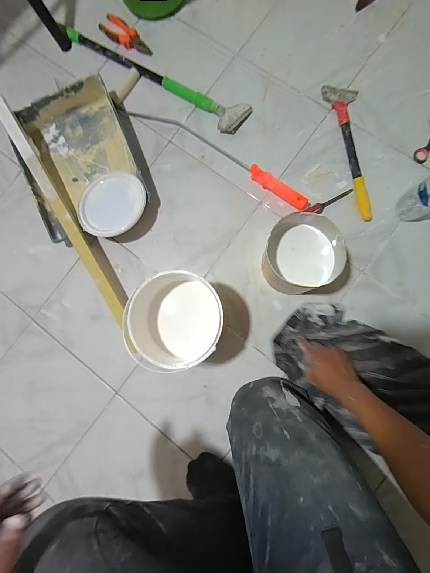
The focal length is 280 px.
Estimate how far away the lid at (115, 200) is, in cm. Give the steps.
Opposite edges: (78, 204), (145, 204)
True size across the line of sight ≈ 16.9 cm
Apparent size = 145 − 78 = 67 px
Depth = focal length × true size / apparent size = 280 × 16.9 / 67 = 70.6 cm
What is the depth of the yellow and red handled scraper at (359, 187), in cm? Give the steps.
Opposite edges: (349, 90), (365, 221)
True size across the line of sight ≈ 32.2 cm
Apparent size = √((365 − 349)² + (221 − 90)²) = 132 px
Depth = focal length × true size / apparent size = 280 × 32.2 / 132 = 68.3 cm
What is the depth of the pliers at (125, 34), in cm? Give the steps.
Opposite edges: (107, 18), (152, 52)
True size across the line of sight ≈ 15.7 cm
Apparent size = √((152 − 107)² + (52 − 18)²) = 56 px
Depth = focal length × true size / apparent size = 280 × 15.7 / 56 = 78.5 cm
